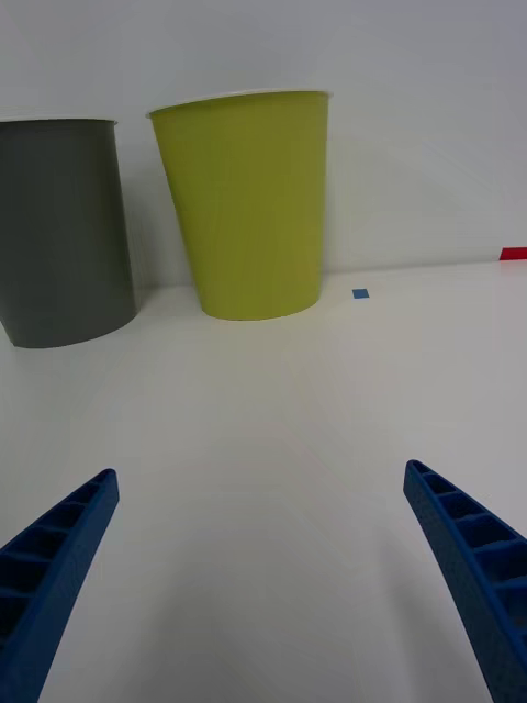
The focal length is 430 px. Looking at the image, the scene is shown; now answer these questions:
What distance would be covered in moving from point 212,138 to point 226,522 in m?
0.347

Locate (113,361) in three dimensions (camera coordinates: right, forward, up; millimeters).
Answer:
(-151, 437, -10)

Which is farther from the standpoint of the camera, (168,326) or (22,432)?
(168,326)

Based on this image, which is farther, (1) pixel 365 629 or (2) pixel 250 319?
(2) pixel 250 319

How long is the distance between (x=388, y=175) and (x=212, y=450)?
1.555ft

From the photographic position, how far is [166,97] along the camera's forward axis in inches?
21.80

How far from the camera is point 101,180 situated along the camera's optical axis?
0.463m

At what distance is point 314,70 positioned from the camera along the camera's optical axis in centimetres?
53.1

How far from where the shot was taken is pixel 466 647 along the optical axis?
0.163m

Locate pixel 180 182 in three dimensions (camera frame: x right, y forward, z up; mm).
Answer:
(-87, 458, 181)

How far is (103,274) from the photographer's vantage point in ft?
1.617

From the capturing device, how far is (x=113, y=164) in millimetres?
485

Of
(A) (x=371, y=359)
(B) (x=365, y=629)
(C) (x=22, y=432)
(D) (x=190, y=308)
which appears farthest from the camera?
(D) (x=190, y=308)

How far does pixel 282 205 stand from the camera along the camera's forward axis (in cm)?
45.0

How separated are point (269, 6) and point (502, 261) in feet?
1.491

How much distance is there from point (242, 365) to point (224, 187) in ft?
0.601

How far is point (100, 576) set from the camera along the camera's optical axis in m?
0.208

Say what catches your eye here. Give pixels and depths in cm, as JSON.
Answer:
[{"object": "gray bin", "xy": [60, 236], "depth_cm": 44.6}, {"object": "green bin", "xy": [247, 210], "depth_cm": 44.5}]
